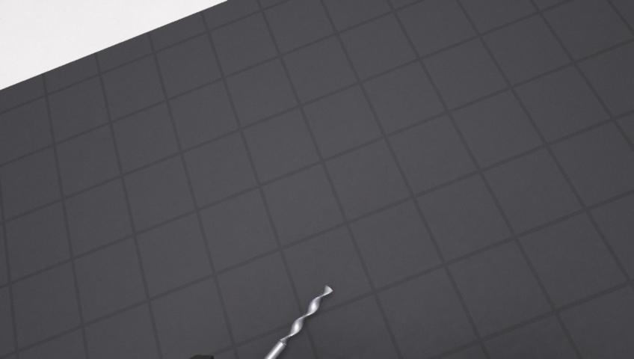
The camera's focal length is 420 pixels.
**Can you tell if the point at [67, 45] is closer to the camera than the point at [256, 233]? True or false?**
False.

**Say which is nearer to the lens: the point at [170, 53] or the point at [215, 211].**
The point at [215, 211].

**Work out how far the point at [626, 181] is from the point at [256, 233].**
Approximately 167 millimeters.

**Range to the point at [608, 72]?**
Approximately 200 millimeters.

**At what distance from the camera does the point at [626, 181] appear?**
Approximately 184 millimeters.

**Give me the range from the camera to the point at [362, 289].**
Approximately 184 millimeters.

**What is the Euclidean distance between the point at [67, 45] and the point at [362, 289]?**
Approximately 222 millimeters.

